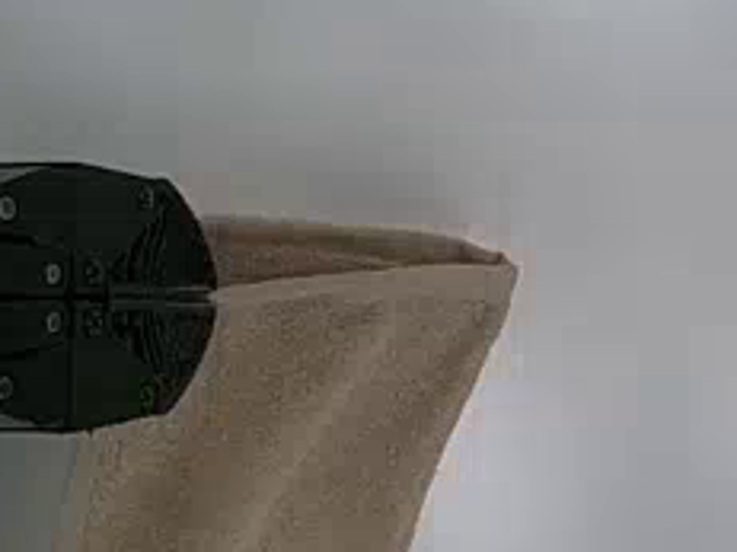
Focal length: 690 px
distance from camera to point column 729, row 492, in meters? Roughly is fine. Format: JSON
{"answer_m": 0.49}
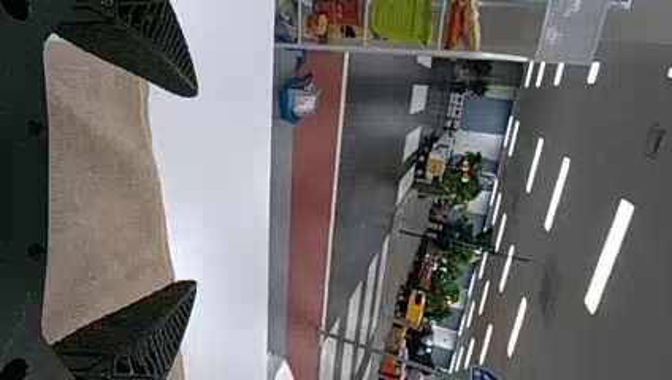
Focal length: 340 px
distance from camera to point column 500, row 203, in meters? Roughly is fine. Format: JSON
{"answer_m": 10.95}
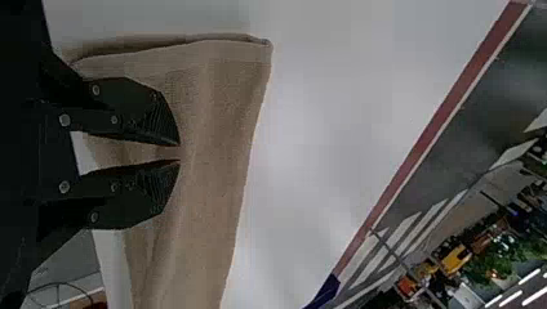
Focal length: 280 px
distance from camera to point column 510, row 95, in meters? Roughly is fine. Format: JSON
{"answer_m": 3.45}
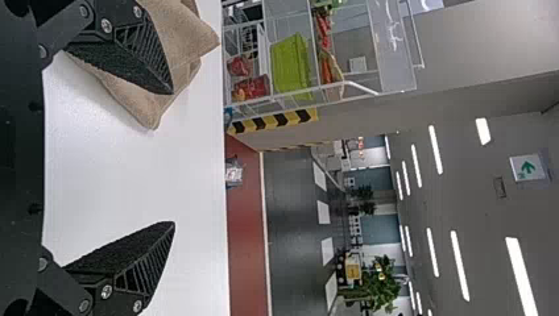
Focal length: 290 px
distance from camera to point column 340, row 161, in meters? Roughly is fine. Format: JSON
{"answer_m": 9.48}
